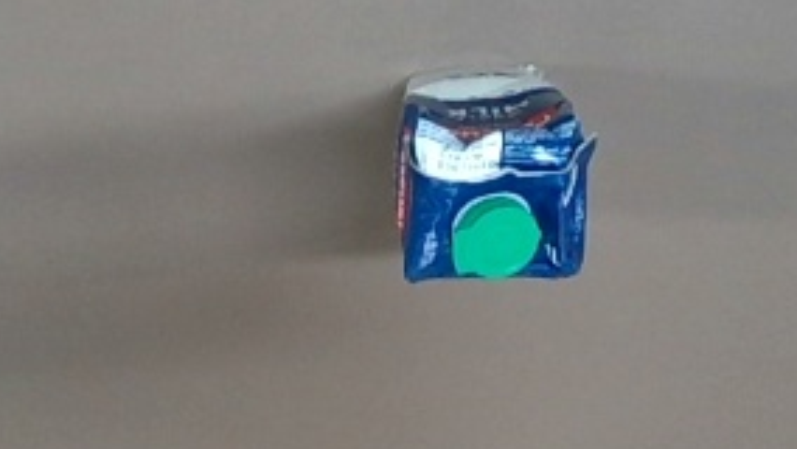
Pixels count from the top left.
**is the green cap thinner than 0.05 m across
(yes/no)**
yes

